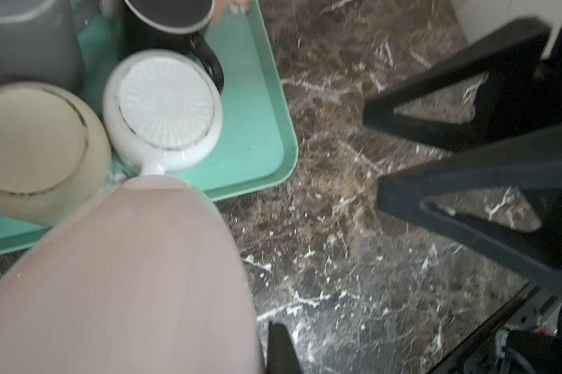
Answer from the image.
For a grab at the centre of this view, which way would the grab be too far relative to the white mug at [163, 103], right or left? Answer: Right
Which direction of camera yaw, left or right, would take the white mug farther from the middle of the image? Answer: Right
